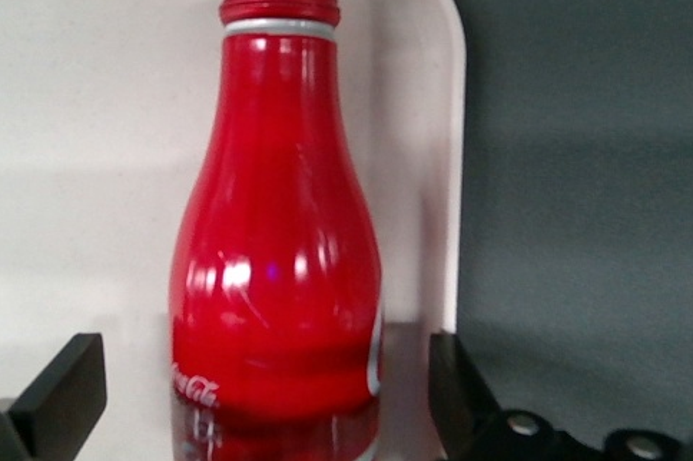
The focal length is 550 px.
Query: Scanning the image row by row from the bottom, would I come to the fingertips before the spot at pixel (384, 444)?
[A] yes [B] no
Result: [B]
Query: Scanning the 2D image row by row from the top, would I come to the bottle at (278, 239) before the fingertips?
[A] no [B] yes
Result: [B]
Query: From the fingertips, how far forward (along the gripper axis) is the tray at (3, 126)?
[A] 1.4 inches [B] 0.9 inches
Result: [B]
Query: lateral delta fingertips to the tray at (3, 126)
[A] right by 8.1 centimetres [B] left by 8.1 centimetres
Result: [B]
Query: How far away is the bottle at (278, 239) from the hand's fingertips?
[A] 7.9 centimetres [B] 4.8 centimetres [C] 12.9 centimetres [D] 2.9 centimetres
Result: [B]
